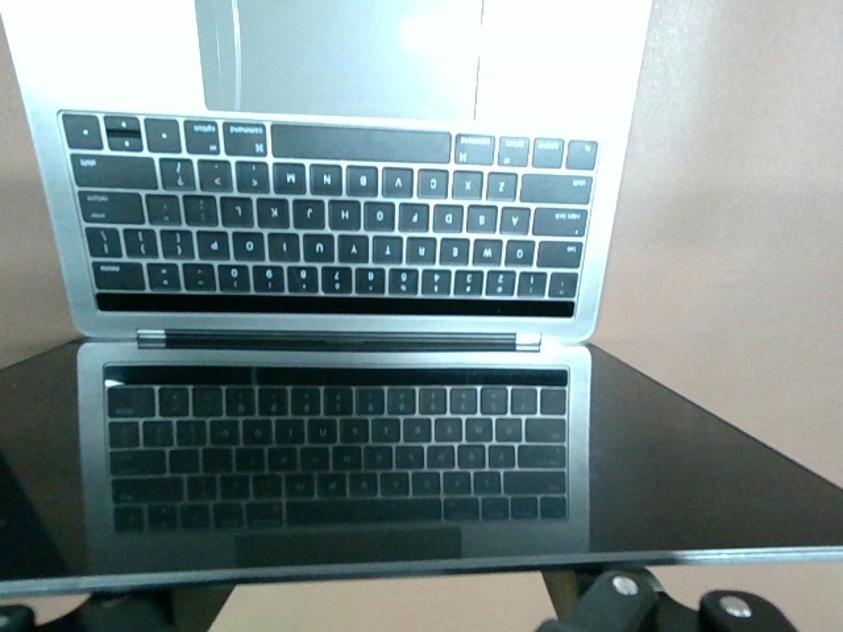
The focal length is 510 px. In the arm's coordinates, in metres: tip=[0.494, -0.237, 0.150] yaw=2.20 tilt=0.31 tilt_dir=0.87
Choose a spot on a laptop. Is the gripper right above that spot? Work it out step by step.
Laptop: at (332, 213)
Going straight down, the gripper lands at: (389, 399)
Error right in the picture ~ -0.026 m
Error up in the picture ~ 0.071 m
Picture right, in the arm's axes = (cos(yaw), sin(yaw)) = (cos(2.20), sin(2.20)) = (-0.589, 0.808)
Picture up, in the arm's axes = (-sin(yaw), cos(yaw)) = (-0.808, -0.589)
Move = error right * picture right + error up * picture up = -0.026 * (-0.589, 0.808) + 0.071 * (-0.808, -0.589) = (-0.042, -0.063) m
New position = tip + move = (0.494, -0.237) + (-0.042, -0.063) = (0.452, -0.300) m
Length of the move = sqrt((-0.042)**2 + (-0.063)**2) = 0.076 m
Lined up (within 0.02 m)? 0.076 >= 0.02, so no
